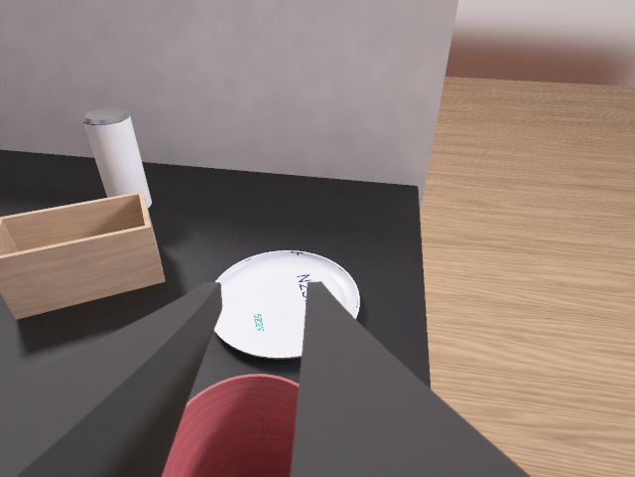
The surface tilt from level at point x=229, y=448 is 84°.
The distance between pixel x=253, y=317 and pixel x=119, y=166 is 11 in.
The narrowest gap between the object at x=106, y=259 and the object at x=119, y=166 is 3 in.
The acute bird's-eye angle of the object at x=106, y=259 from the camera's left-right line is 24°.
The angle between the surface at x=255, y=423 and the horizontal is 84°.
